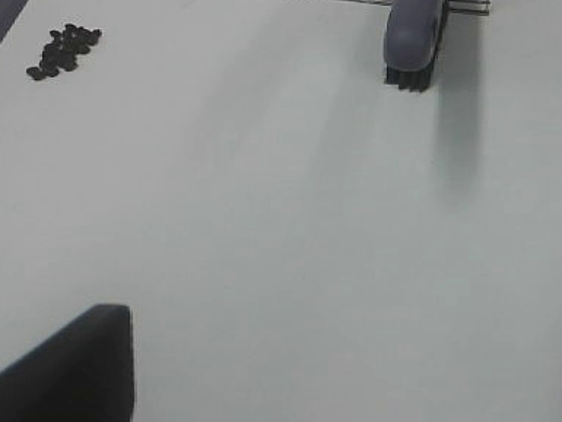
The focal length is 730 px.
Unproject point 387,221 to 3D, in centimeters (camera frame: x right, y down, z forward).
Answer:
(6.8, 0.7, 46.6)

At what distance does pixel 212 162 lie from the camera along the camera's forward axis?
1.676 feet

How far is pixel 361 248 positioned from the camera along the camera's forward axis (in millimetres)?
453

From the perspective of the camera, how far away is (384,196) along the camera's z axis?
480 millimetres

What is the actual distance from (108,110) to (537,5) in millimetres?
373

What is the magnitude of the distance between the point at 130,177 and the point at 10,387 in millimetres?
420

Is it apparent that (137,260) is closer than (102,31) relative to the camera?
Yes

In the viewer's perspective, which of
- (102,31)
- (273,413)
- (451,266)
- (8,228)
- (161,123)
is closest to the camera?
(273,413)

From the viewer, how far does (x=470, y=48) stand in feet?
1.91

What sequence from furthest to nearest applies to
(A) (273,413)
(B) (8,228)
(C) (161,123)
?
(C) (161,123) > (B) (8,228) > (A) (273,413)

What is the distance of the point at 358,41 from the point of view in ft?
1.95

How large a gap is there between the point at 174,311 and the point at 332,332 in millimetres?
92

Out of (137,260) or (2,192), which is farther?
(2,192)

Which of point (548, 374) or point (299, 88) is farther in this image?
point (299, 88)

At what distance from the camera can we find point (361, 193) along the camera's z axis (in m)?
0.48

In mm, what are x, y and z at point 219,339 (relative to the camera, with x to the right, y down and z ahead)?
(-34, 71, 419)

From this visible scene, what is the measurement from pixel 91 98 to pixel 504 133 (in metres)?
0.31

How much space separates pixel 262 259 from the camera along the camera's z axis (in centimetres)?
45.3

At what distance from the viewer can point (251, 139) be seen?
0.52 m

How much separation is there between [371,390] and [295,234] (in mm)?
115

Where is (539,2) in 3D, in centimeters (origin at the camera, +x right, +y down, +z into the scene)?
(22.8, -18.4, 62.1)

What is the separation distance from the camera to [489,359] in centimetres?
39.8

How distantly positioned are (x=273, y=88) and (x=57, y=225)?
0.613ft
